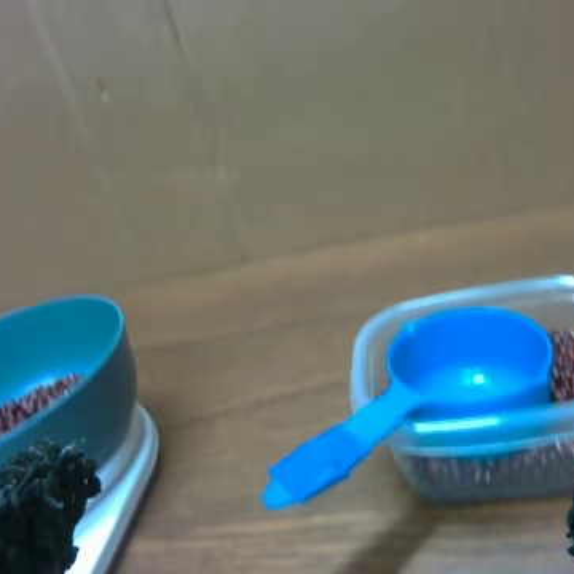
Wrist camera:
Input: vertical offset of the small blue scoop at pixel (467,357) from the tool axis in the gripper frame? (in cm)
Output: Down: 10.3 centimetres.
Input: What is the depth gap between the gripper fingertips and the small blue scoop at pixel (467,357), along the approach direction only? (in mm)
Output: 200 millimetres.
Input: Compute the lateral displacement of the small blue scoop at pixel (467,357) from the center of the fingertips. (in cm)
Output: Right: 7.9 centimetres.
